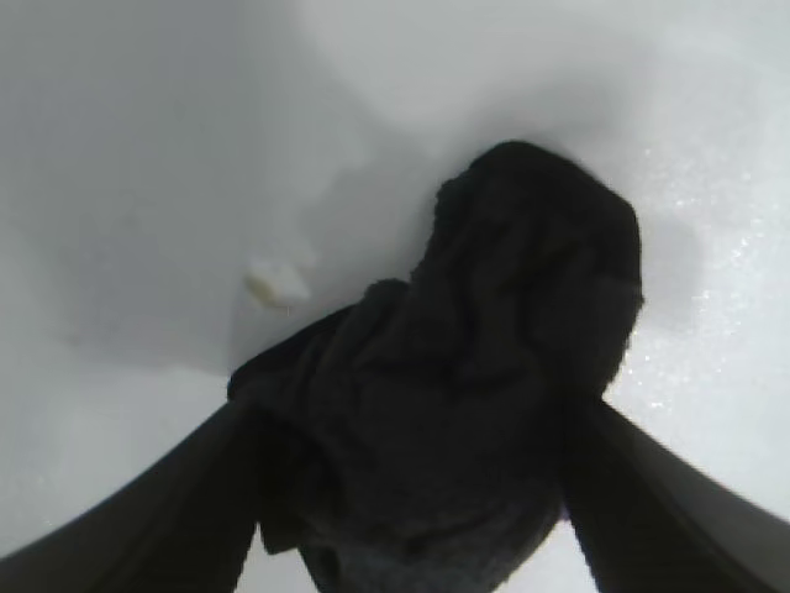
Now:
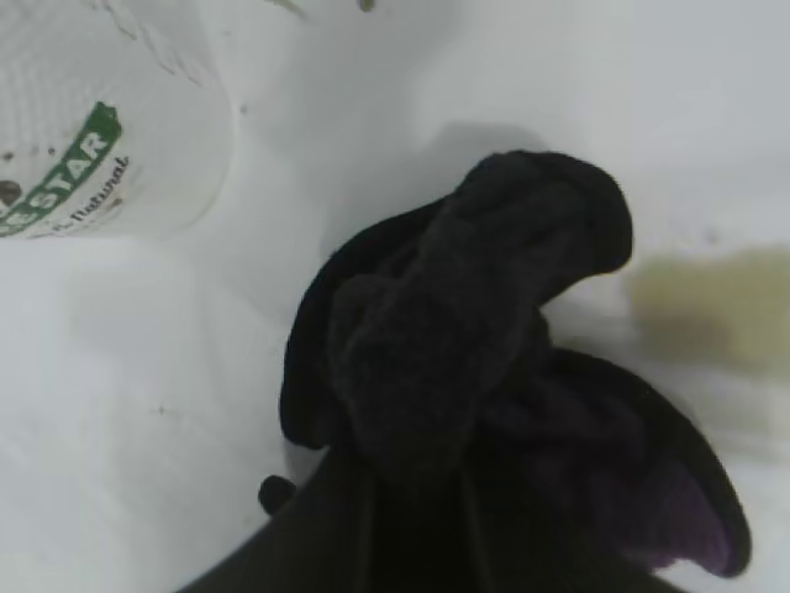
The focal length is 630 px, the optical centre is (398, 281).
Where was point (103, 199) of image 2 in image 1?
out of view
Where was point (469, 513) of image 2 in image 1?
on the gripper
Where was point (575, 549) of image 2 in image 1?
on the gripper
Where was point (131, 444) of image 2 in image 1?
out of view
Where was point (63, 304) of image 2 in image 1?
out of view
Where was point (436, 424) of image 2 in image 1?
on the gripper
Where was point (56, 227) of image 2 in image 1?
out of view
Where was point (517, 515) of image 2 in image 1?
on the gripper
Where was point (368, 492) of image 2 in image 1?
on the gripper
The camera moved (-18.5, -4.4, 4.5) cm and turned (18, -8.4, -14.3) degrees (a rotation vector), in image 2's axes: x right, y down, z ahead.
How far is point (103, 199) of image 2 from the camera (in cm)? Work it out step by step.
In image 1: out of view, so can't triangulate
Depth ≈ 14.8 cm
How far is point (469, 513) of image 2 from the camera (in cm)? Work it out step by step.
In image 1: it moves with the camera, so can't triangulate
Depth ≈ 7.9 cm
